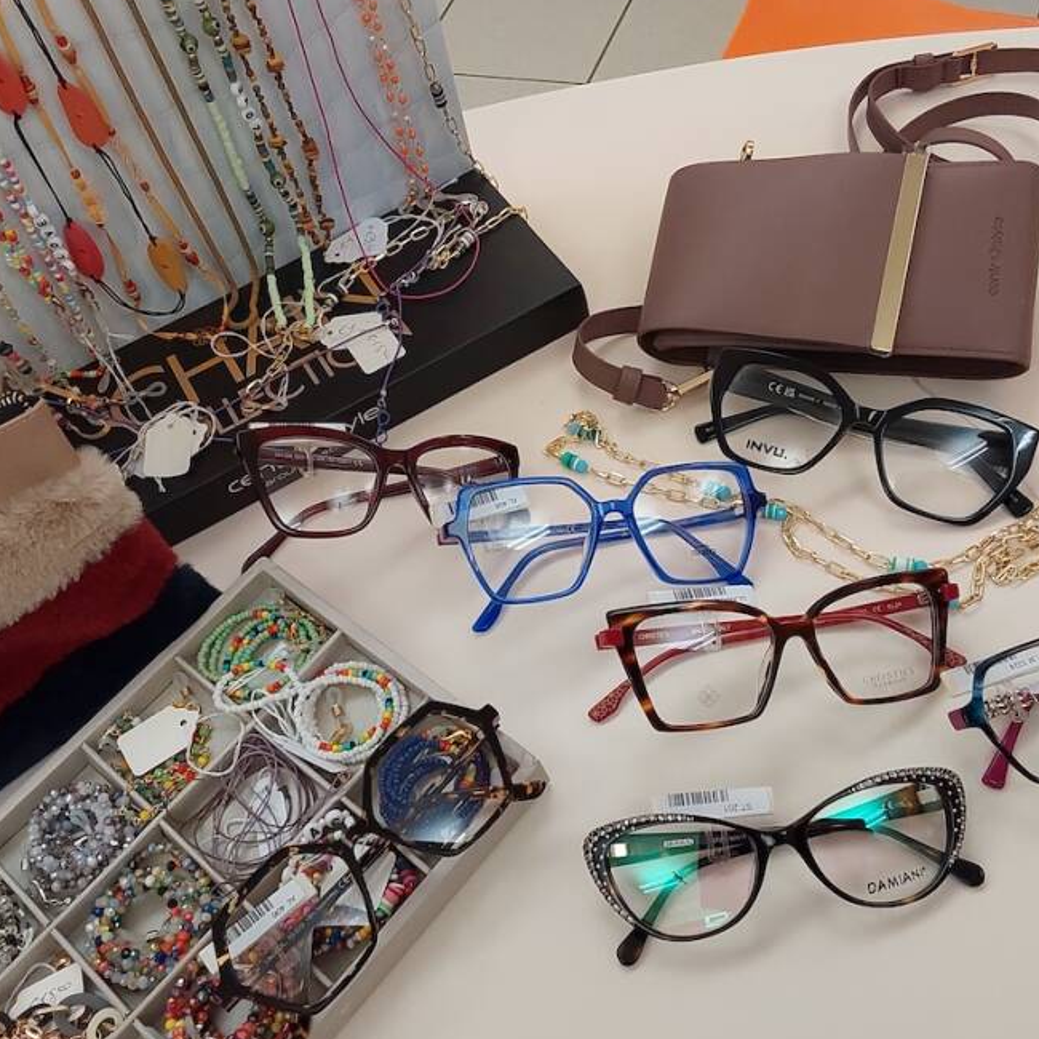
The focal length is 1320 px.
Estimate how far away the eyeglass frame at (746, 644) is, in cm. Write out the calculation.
Opposite edges: (596, 644), (957, 596)
Real size ≈ 14.9 cm
Apparent size = √((957 - 596)² + (644 - 596)²) = 364 px
Distance = focal length × real size / apparent size = 1320 × 14.9 / 364 = 54.0 cm
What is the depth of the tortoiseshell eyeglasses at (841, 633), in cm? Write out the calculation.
Opposite edges: (597, 643), (957, 595)
Real size ≈ 14.9 cm
Apparent size = √((957 - 597)² + (643 - 595)²) = 363 px
Distance = focal length × real size / apparent size = 1320 × 14.9 / 363 = 54.2 cm
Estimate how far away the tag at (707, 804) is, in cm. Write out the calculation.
Opposite edges: (658, 806), (773, 801)
Real size ≈ 4.4 cm
Apparent size = √((773 - 658)² + (806 - 801)²) = 115 px
Distance = focal length × real size / apparent size = 1320 × 4.4 / 115 = 50.5 cm
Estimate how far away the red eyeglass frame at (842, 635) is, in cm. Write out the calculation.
Opposite edges: (597, 642), (957, 595)
Real size ≈ 14.9 cm
Apparent size = √((957 - 597)² + (642 - 595)²) = 363 px
Distance = focal length × real size / apparent size = 1320 × 14.9 / 363 = 54.2 cm
